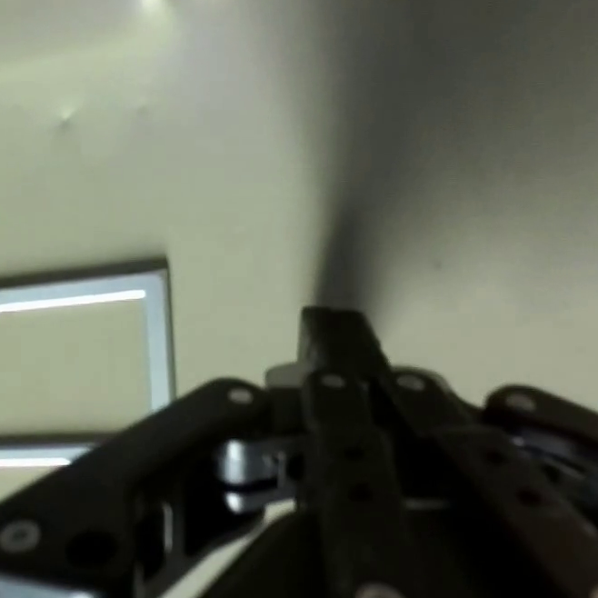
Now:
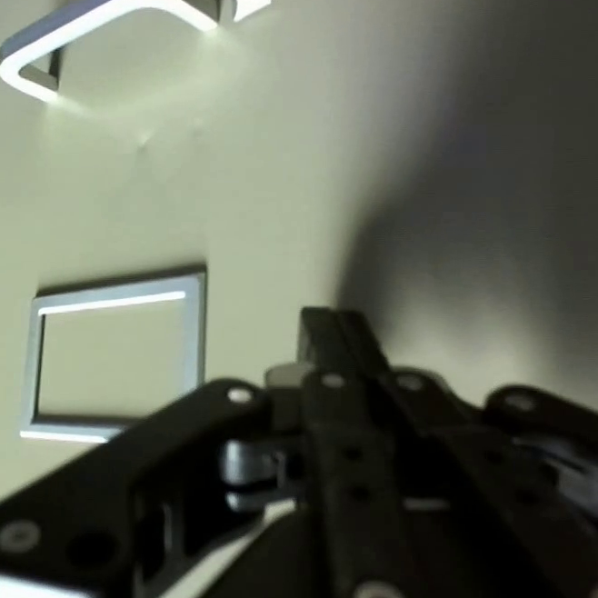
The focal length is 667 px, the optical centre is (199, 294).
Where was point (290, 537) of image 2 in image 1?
on the gripper
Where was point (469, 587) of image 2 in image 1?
on the gripper
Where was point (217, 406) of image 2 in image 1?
on the gripper
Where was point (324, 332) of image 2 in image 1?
on the gripper
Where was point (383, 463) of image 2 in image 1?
on the gripper
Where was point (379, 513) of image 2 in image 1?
on the gripper
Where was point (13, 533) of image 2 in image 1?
on the gripper
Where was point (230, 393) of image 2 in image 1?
on the gripper
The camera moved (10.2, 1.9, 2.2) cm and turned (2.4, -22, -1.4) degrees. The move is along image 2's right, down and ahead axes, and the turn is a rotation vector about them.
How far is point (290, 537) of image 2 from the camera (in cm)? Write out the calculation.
Same point in image 1: it moves with the camera, so can't triangulate
Depth by eye ~ 8.9 cm
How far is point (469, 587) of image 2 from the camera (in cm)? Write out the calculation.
Same point in image 1: it moves with the camera, so can't triangulate
Depth by eye ~ 8.1 cm
